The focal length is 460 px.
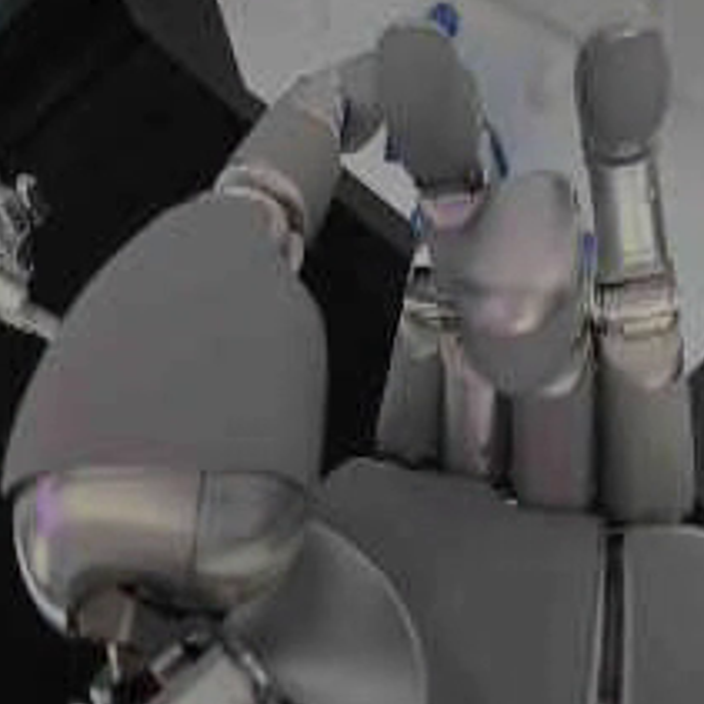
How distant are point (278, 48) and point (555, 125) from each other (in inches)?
7.90

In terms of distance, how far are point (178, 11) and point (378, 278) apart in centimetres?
39.1

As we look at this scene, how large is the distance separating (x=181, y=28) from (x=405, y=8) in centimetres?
35.3

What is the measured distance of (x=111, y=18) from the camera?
0.860 m

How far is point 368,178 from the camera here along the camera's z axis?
302 mm

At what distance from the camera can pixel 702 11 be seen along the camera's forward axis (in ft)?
0.256

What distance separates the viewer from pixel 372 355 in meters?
0.604

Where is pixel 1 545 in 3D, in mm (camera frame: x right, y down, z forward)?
(-542, 282, 588)

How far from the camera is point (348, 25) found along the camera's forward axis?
0.200 metres

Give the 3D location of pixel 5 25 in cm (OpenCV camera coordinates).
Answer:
(-79.5, -52.3, 70.8)

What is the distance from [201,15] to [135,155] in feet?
2.146

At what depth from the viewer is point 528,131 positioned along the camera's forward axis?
16.3 cm

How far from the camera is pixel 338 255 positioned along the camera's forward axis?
669mm

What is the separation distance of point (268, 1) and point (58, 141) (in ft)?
3.465

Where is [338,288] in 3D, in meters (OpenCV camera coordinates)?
(-0.020, -0.074, 0.648)

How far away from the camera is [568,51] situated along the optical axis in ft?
0.405

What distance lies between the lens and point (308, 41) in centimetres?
23.9
